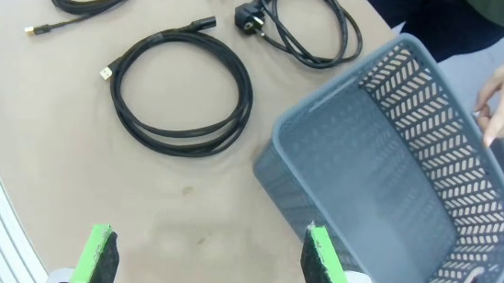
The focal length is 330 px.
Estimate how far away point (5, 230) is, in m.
0.436
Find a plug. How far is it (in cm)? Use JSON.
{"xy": [249, 14], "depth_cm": 40.3}
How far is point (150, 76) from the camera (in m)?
0.392
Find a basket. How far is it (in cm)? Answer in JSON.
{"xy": [379, 159], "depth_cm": 41.5}
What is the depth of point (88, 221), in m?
0.336
